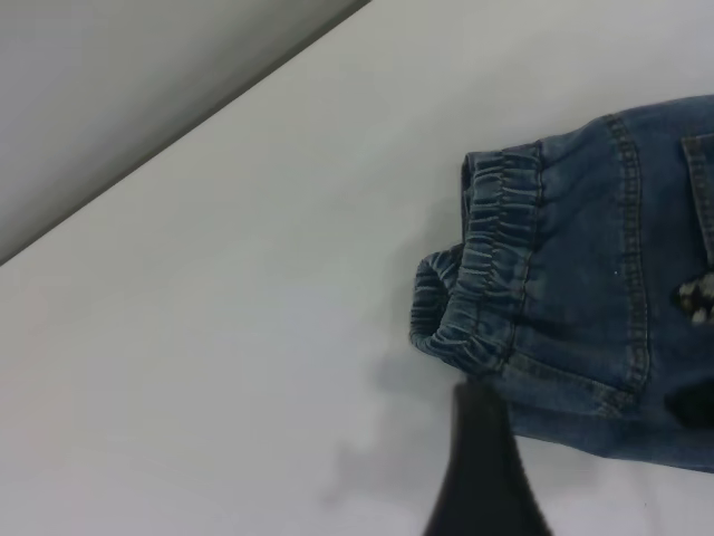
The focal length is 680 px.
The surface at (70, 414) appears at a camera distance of 0.486 m.
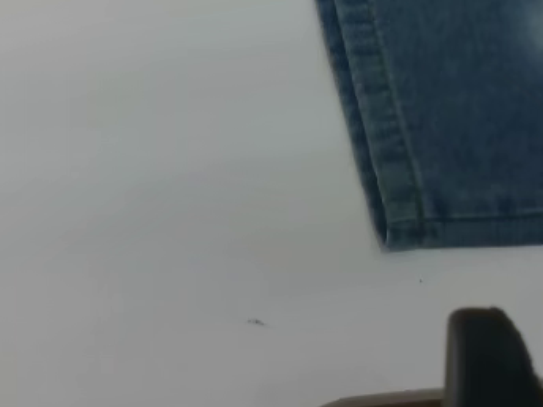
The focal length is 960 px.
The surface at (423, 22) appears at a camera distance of 0.433 m.
